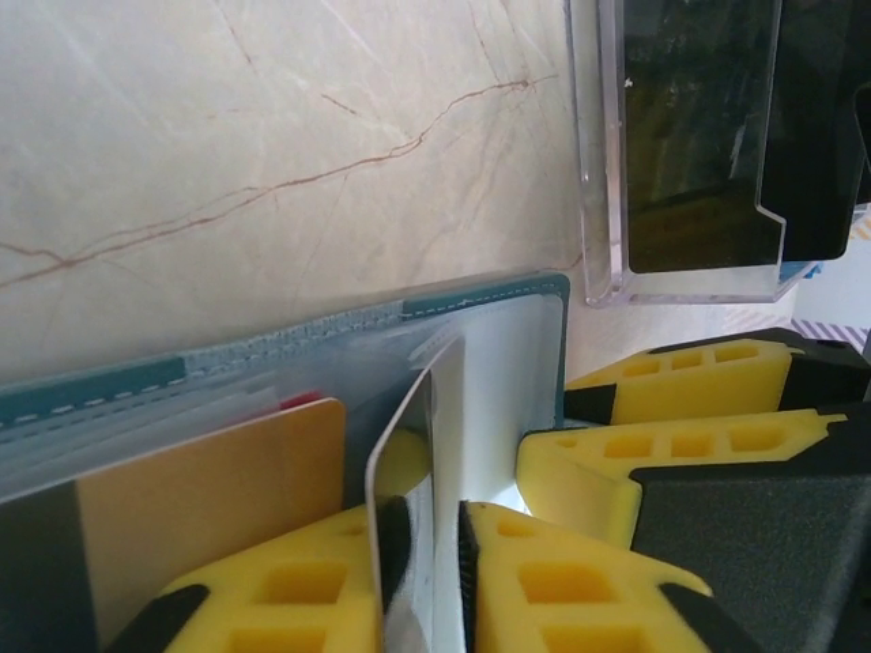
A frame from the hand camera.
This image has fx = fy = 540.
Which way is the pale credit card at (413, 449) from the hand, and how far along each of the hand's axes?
Left by 0.003 m; up by 0.014 m; forward by 0.004 m

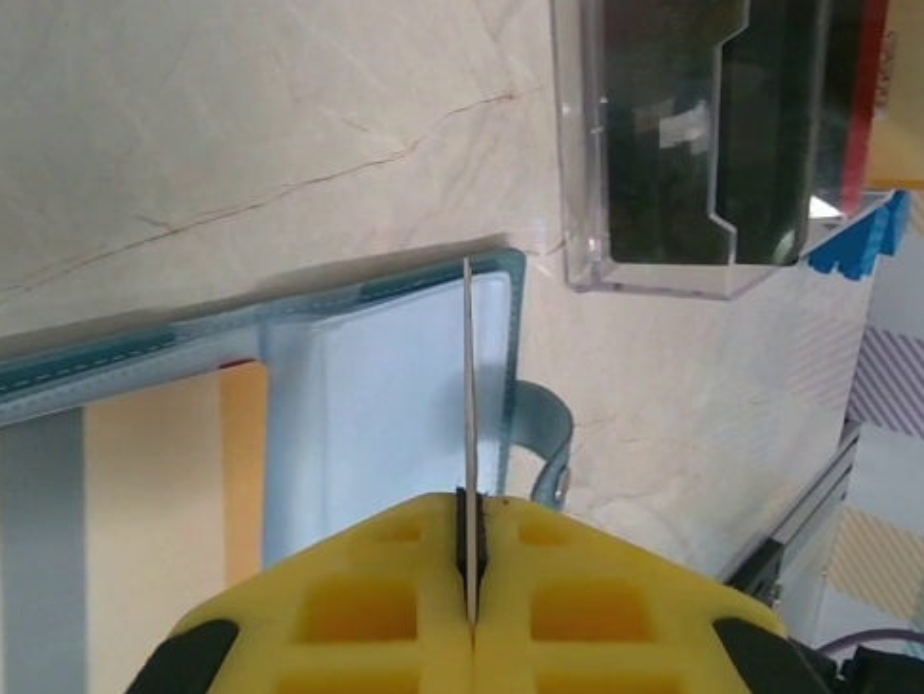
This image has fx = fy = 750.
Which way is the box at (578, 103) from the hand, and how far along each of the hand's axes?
Right by 0.031 m; up by 0.018 m; forward by 0.145 m

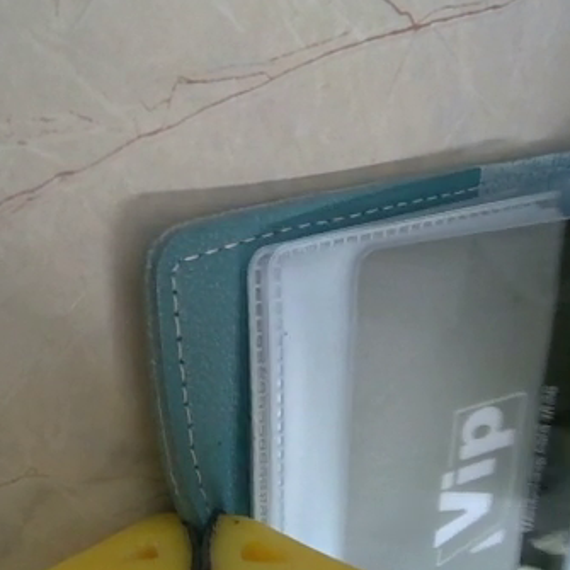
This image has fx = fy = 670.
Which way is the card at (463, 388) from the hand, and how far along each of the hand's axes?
Right by 0.041 m; up by 0.015 m; forward by 0.020 m

